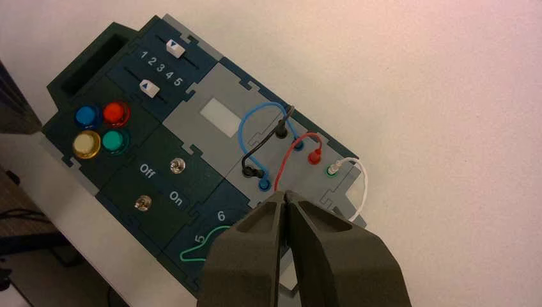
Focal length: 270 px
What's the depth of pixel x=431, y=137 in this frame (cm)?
38 cm
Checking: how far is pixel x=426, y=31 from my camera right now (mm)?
422 mm
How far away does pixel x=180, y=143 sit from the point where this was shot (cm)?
31 cm
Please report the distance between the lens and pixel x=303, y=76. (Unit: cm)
41 cm
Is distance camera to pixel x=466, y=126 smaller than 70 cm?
yes
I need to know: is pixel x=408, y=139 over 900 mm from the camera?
no
